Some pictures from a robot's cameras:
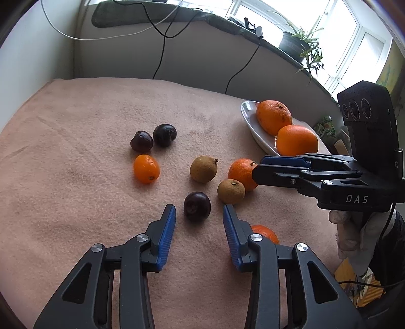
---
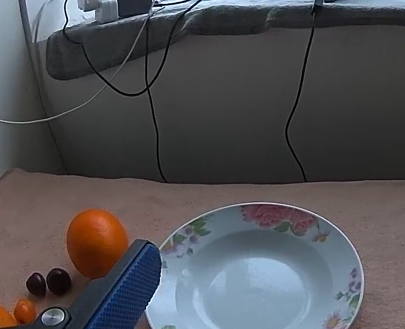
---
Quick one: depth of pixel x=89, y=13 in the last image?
24.2 inches
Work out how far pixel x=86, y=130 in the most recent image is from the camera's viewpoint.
25.2 inches
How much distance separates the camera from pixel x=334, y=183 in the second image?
15.2 inches
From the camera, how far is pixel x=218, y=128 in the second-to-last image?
9.2 inches
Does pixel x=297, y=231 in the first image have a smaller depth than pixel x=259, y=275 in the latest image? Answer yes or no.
yes
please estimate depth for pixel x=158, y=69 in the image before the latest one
14.4 inches
